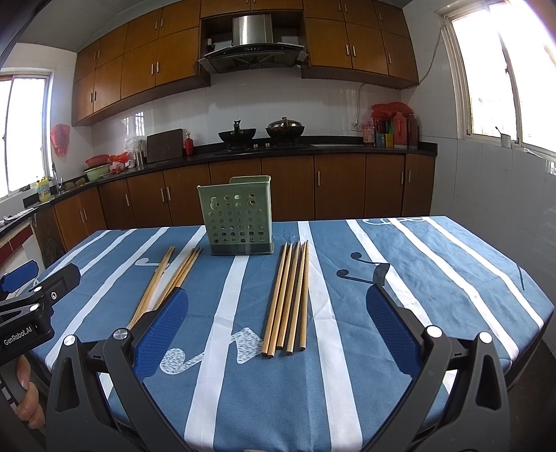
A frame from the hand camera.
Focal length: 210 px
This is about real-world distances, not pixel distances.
how far apart point (381, 342) and point (356, 164)
Answer: 152.1 centimetres.
how far apart point (343, 244) and point (447, 328)
Answer: 28.5 centimetres.
how far apart point (307, 332) and point (396, 274)
Answer: 19.6 centimetres.
How far is point (381, 342) from where the picture was taken?
Answer: 20.8 centimetres.
Can you tell how far point (356, 164) is from the camera?
Answer: 151.9 centimetres.
How far from the camera would you say point (160, 68) is?
Answer: 128.1 centimetres.
Out of point (447, 328) and point (343, 244), which is closer in?
Answer: Point (447, 328).
I need to know which of point (307, 332) and point (396, 274) is farther from the camera.
Answer: Point (396, 274).
